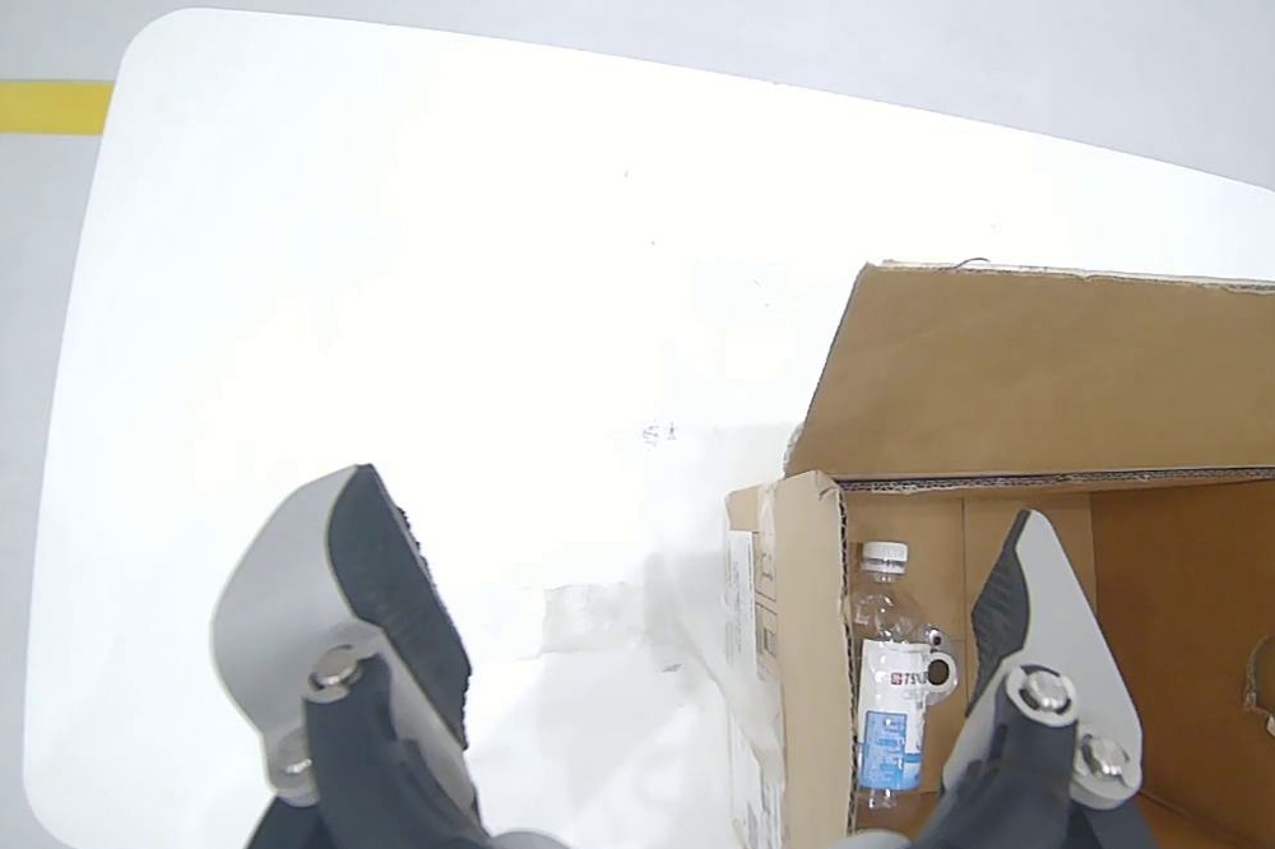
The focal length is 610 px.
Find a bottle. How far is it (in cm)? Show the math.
Pixel: (904, 669)
Opposite edges: (899, 543), (908, 808)
Size in the image = √((908 − 899)² + (808 − 543)²) = 265 px
Actual size ≈ 18.2 cm
Distance = focal length × actual size ÷ size in the image = 610 × 18.2 ÷ 265 = 41.9 cm
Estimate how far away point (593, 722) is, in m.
0.426
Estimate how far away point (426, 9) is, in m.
1.001
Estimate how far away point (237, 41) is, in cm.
40.4
